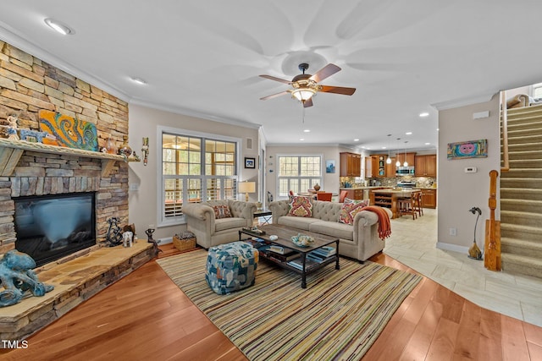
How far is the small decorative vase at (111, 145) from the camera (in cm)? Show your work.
Endpoints: (111, 137), (111, 153)
True span ≈ 24.6 cm
Span in pixels = 153 - 137 = 16 px
Focal length ≈ 220 px
Distance from the camera = focal length * true span / span in pixels = 220 * 24.6 / 16 = 338.2 cm
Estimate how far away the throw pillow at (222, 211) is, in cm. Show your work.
Endpoints: (214, 211), (231, 211)
True span ≈ 33.3 cm
Span in pixels = 231 - 214 = 17 px
Distance from the camera = focal length * true span / span in pixels = 220 * 33.3 / 17 = 430.9 cm
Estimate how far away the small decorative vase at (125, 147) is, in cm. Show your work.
Endpoints: (125, 135), (125, 156)
True span ≈ 32.3 cm
Span in pixels = 156 - 135 = 21 px
Distance from the camera = focal length * true span / span in pixels = 220 * 32.3 / 21 = 338.4 cm
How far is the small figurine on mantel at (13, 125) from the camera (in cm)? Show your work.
Endpoints: (12, 114), (13, 140)
True span ≈ 24.8 cm
Span in pixels = sqrt((13 - 12)^2 + (140 - 114)^2) = 26 px
Distance from the camera = focal length * true span / span in pixels = 220 * 24.8 / 26 = 209.8 cm
